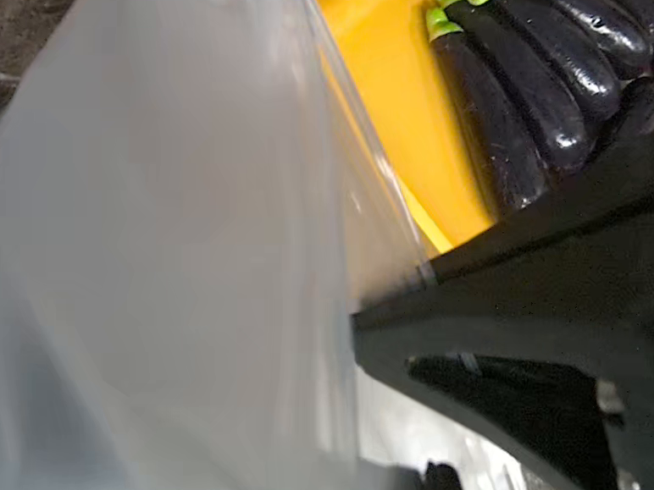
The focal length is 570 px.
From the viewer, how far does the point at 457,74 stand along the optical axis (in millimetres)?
370

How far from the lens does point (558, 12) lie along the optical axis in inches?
14.85

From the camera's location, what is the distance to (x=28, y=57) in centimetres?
32.4

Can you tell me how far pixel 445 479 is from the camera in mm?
91

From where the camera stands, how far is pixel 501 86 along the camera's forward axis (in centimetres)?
36.4

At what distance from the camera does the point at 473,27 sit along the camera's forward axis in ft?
1.208

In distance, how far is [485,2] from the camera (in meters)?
0.369

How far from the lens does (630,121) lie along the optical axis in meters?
0.388
